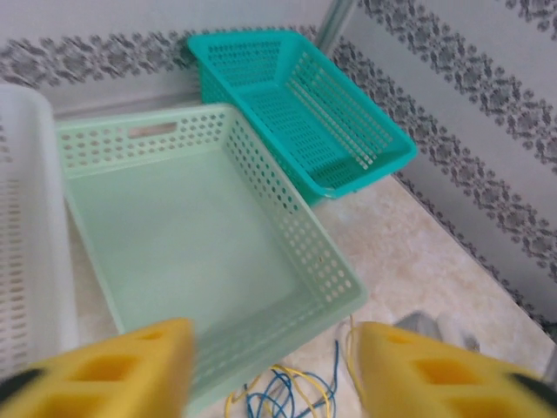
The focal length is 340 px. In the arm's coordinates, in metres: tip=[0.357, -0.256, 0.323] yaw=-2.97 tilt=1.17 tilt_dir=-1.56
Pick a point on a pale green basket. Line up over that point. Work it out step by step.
Pale green basket: at (197, 231)
Spot straight below the gripper: below the picture
Offset right in the picture ≈ 0.002 m
Offset up in the picture ≈ 0.237 m
Picture right, in the arm's axes = (cos(yaw), sin(yaw)) = (cos(-2.97), sin(-2.97)) = (-0.985, -0.171)
Picture up, in the arm's axes = (-sin(yaw), cos(yaw)) = (0.171, -0.985)
Move = offset right × picture right + offset up × picture up = 0.002 × (-0.985, -0.171) + 0.237 × (0.171, -0.985) = (0.039, -0.234) m
New position = tip + move = (0.357, -0.256) + (0.039, -0.234) = (0.396, -0.490) m
Distance to move = √(0.039² + (-0.234)²) = 0.237 m
Lined up already (within 0.02 m)? 0.237 ≥ 0.02, so no
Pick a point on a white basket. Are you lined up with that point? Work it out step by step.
White basket: at (37, 300)
Spot straight below the gripper: below the picture
Offset right in the picture ≈ -0.143 m
Offset up in the picture ≈ 0.112 m
Picture right, in the arm's axes = (cos(yaw), sin(yaw)) = (cos(-2.97), sin(-2.97)) = (-0.985, -0.171)
Picture up, in the arm's axes = (-sin(yaw), cos(yaw)) = (0.171, -0.985)
Move = offset right × picture right + offset up × picture up = -0.143 × (-0.985, -0.171) + 0.112 × (0.171, -0.985) = (0.160, -0.086) m
New position = tip + move = (0.357, -0.256) + (0.160, -0.086) = (0.517, -0.342) m
Distance to move = √(0.160² + (-0.086)²) = 0.182 m
Lined up (within 0.02 m)? 0.182 ≥ 0.02, so no
